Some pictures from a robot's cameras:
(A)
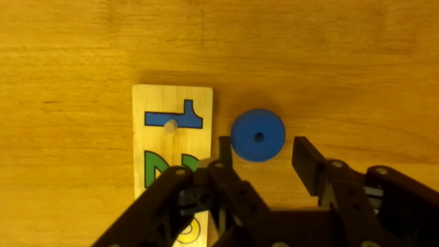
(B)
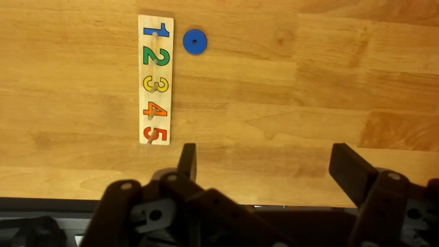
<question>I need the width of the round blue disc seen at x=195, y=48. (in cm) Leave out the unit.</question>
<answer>3.9</answer>
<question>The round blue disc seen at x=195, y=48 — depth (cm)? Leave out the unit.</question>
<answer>41.2</answer>
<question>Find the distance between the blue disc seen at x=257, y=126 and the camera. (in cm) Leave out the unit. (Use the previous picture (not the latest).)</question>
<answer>16.7</answer>
